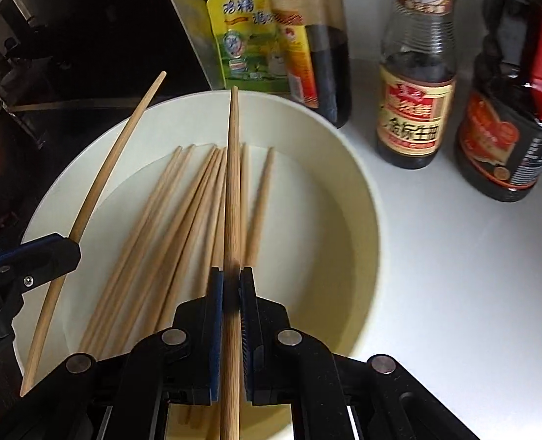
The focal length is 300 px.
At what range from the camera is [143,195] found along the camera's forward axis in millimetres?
277

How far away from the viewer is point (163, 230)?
0.251m

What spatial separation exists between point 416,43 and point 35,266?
0.266 meters

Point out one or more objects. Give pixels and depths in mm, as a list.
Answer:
- loose chopsticks (149, 238): 246 mm

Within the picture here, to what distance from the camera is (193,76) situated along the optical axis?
0.343 m

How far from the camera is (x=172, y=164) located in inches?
11.22

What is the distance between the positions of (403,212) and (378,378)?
20.5cm

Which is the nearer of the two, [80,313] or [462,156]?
[80,313]

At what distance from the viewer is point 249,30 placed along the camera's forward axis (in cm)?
30.9

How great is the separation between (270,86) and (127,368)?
1.150ft

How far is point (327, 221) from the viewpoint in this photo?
22.7 cm

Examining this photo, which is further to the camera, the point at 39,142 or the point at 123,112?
the point at 123,112

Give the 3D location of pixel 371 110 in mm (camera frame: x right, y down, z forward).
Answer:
(117, -121, 313)

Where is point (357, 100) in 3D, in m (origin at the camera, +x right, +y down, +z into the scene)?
(0.106, -0.138, 0.325)

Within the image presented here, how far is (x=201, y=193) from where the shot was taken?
258 mm

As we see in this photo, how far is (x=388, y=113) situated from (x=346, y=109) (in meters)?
0.075

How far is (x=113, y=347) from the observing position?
19.8cm

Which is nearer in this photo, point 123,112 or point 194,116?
point 194,116
